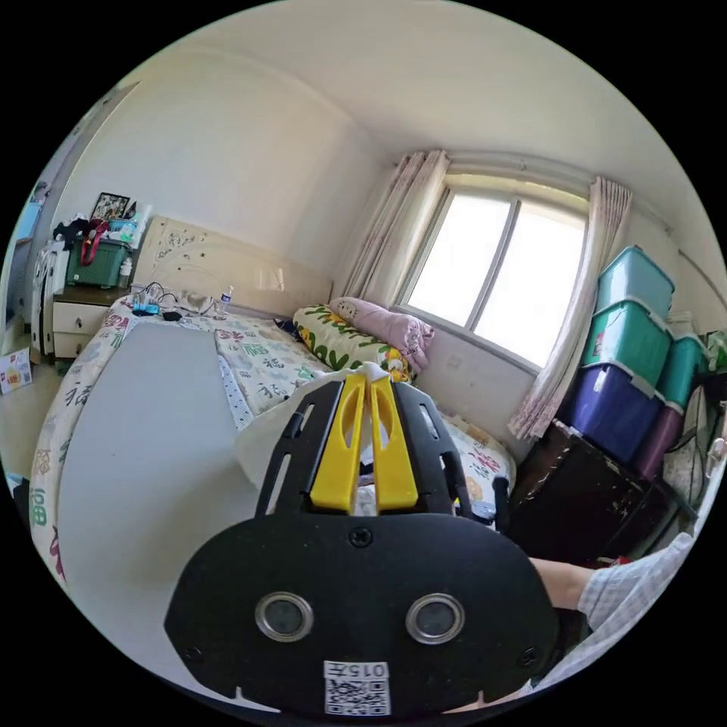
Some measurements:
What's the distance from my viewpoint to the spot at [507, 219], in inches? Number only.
55.4
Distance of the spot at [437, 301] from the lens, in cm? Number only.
187.5
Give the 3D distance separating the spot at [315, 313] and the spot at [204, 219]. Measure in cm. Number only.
130.2
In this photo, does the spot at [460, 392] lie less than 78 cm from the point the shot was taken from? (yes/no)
No.
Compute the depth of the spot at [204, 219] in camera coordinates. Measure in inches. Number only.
45.8
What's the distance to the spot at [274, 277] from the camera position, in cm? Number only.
184.9
